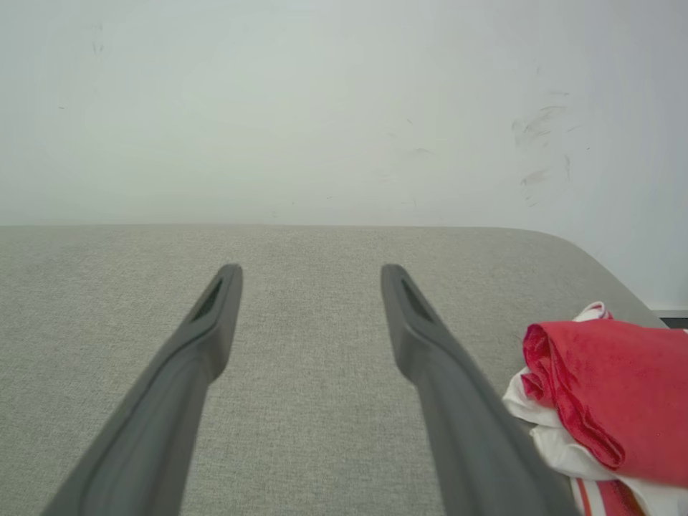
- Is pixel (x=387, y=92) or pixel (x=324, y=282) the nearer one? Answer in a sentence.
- That's pixel (x=324, y=282).
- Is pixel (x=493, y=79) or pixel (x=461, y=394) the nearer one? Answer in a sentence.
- That's pixel (x=461, y=394).
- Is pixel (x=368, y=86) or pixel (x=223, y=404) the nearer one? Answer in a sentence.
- That's pixel (x=223, y=404).
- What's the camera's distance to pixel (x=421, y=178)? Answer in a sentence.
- Pixel (x=421, y=178) sits about 66.2 cm away.
